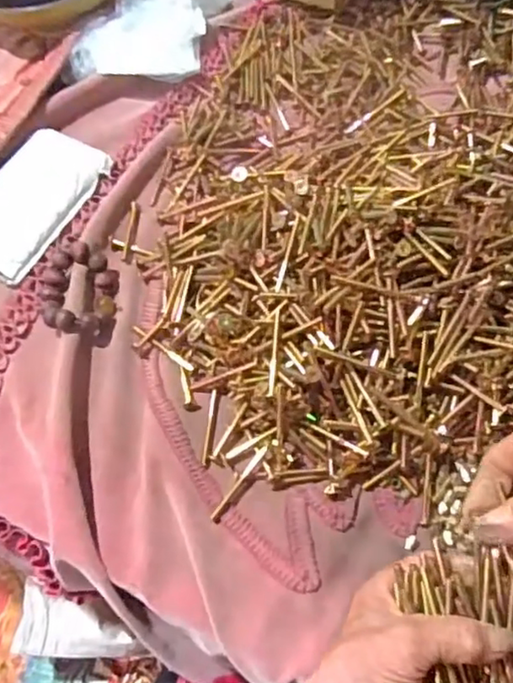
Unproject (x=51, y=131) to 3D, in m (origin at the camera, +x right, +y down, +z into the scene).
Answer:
(-0.202, -0.206, 0.630)

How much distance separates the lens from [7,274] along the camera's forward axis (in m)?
0.558

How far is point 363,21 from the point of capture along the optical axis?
722 mm

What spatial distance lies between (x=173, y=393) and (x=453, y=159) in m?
0.307

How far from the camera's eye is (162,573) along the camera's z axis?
0.452 meters

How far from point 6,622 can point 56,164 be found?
0.625 meters

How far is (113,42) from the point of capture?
67.1cm

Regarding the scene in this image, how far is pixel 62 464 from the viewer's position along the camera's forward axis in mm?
464

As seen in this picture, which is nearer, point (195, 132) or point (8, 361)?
point (8, 361)

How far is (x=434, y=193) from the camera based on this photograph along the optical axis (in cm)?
51.4

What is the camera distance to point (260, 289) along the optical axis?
0.505 meters

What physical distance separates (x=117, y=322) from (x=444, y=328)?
26.7 centimetres

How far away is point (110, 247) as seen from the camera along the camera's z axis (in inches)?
22.62

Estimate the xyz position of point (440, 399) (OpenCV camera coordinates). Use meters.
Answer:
(0.139, 0.044, 0.470)

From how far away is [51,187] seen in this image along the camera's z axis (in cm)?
60.4

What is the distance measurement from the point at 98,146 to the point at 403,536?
47.9 centimetres

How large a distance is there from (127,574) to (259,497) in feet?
0.363

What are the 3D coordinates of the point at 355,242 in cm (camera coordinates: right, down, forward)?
(8.1, -8.0, 51.2)

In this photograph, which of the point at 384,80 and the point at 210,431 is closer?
the point at 210,431

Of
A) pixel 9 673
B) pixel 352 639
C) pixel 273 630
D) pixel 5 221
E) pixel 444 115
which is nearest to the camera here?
pixel 352 639

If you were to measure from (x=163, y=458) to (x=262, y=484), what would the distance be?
7.7cm

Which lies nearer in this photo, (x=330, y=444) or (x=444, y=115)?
(x=330, y=444)

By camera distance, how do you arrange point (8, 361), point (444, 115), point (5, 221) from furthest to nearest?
point (444, 115) > point (5, 221) > point (8, 361)
